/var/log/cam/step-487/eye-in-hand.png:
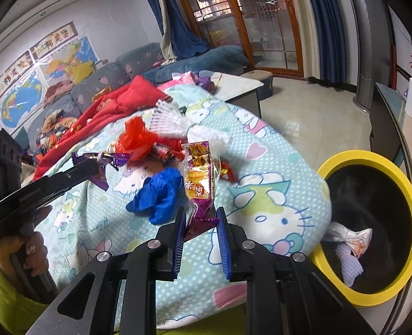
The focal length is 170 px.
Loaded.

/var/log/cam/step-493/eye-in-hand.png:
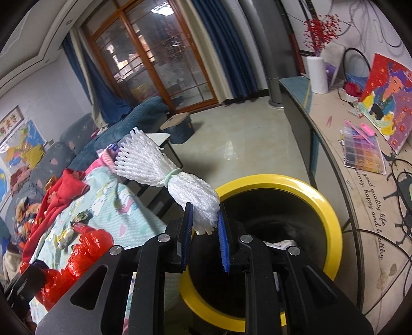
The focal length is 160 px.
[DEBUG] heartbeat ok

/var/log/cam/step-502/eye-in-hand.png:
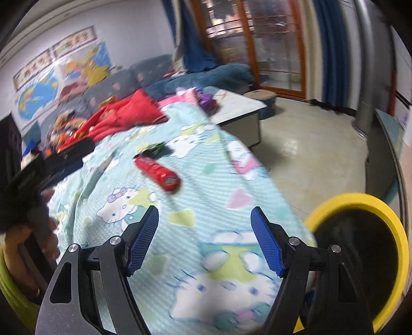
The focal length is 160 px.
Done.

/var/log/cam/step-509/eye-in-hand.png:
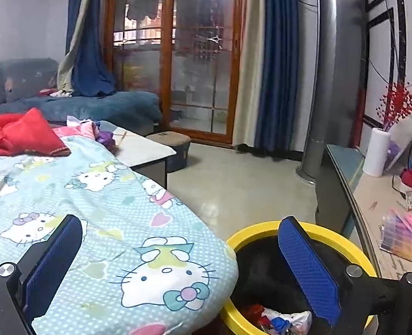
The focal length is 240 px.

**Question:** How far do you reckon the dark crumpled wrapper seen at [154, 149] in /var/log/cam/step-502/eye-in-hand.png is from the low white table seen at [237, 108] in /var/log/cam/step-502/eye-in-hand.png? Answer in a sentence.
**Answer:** I get 58.9 cm.

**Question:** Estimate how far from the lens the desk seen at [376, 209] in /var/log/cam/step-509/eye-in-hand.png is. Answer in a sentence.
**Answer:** The camera is 62.3 cm from the desk seen at [376, 209] in /var/log/cam/step-509/eye-in-hand.png.

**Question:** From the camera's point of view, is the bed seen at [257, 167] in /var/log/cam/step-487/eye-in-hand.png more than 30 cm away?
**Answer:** no

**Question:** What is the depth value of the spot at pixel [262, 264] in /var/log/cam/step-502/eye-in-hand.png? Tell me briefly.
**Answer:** Somewhere near 12.1 cm.

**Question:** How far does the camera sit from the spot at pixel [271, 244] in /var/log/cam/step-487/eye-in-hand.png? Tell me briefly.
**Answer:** Maybe 13.2 cm.

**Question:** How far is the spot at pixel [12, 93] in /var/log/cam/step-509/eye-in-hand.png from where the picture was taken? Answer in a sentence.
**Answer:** I'd estimate 200.4 cm.

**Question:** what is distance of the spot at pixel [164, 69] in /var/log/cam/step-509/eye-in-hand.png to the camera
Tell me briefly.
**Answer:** Depth: 242.5 cm.

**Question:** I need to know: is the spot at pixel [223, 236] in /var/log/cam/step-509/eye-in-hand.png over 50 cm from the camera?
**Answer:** yes

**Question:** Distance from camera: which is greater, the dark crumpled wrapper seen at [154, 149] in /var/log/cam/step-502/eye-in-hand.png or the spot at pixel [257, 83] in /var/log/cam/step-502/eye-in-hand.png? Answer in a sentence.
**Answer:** The farther one is the spot at pixel [257, 83] in /var/log/cam/step-502/eye-in-hand.png.

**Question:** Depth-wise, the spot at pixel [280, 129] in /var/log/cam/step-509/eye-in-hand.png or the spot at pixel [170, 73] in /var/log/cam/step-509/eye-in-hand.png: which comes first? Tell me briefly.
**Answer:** the spot at pixel [280, 129] in /var/log/cam/step-509/eye-in-hand.png

